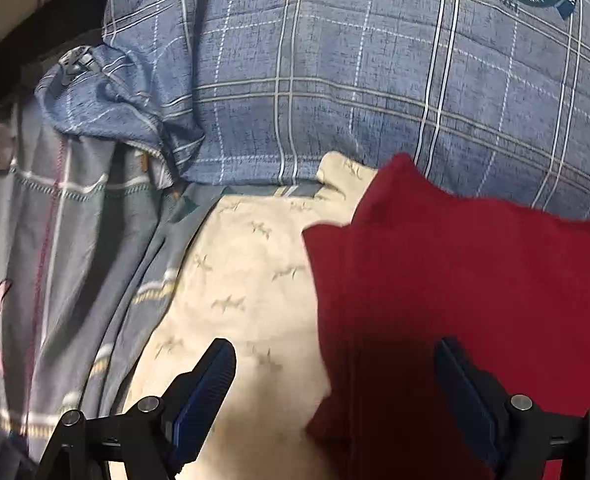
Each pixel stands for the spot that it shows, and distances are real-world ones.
* **the spot at (138, 373) → the spot at (470, 129) length:** 343 millimetres
* **which farther the spot at (139, 319) vs the spot at (522, 126):** the spot at (522, 126)
* **camera-to-spot at (138, 373) distance:** 165 millimetres
* **Euclidean the spot at (522, 126)–the spot at (139, 319):** 381 millimetres
* **the spot at (375, 119) to the spot at (73, 296) dist:** 304 millimetres
* **camera-to-spot at (470, 129) distance:** 246 millimetres
* **viewer distance to the spot at (73, 296):** 191 millimetres
